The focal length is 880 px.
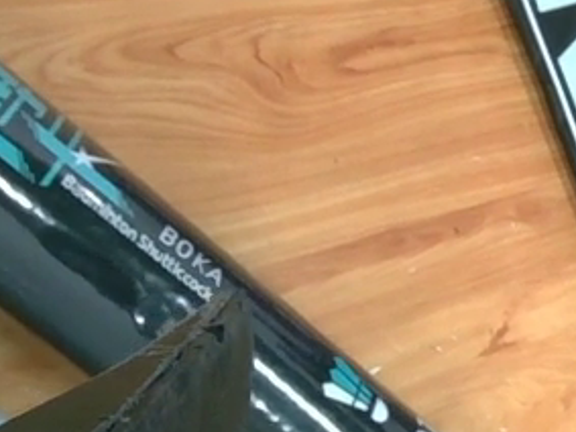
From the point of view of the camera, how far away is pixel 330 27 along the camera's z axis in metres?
0.437

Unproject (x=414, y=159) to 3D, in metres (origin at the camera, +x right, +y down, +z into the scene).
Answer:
(0.065, -0.028, 0.441)

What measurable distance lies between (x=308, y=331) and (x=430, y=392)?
4.25 inches

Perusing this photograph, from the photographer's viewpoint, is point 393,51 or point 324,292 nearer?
point 324,292

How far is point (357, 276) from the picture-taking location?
0.414m

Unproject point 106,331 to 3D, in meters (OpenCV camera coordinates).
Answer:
(-0.059, 0.039, 0.311)

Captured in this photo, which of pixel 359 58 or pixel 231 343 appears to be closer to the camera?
pixel 231 343

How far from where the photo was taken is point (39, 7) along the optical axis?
14.99 inches

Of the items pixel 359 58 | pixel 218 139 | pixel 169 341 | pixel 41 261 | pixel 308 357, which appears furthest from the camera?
pixel 359 58

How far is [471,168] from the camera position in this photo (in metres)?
0.454

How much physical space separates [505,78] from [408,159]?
8.6 centimetres

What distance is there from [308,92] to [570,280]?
177 millimetres

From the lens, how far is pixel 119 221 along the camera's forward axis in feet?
1.017

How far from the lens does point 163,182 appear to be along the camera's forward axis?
0.387 m

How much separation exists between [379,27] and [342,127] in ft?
0.199

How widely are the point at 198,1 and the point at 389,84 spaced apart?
0.102 meters

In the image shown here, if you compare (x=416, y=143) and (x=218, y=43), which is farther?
(x=416, y=143)

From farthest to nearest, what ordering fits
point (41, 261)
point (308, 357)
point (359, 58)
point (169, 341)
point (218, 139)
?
point (359, 58), point (218, 139), point (308, 357), point (41, 261), point (169, 341)

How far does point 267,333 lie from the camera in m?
0.324

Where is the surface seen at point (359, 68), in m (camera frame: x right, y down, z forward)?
(0.037, -0.074, 0.439)

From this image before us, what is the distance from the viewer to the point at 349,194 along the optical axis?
42.2cm

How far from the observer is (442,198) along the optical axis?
0.443 metres

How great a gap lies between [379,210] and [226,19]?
0.114 meters
